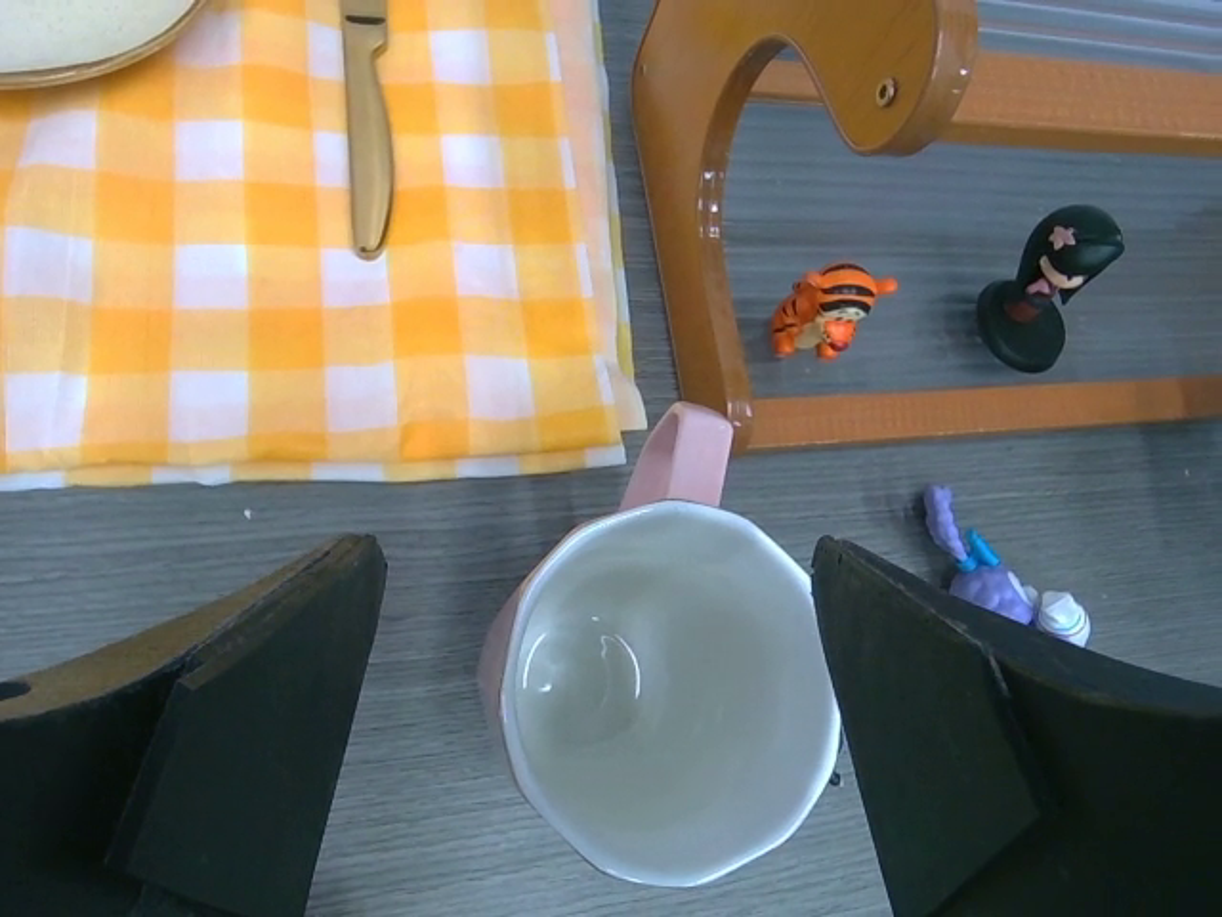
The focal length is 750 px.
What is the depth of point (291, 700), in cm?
10.6
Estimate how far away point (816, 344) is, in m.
0.296
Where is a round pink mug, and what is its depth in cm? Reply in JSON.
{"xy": [655, 682], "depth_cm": 25.6}
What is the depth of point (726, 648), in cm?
21.2
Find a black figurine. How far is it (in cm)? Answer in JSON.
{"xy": [1075, 239], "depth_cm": 29.4}
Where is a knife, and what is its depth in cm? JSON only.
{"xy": [371, 153], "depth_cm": 29.9}
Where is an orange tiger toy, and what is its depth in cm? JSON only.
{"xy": [825, 306], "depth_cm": 26.7}
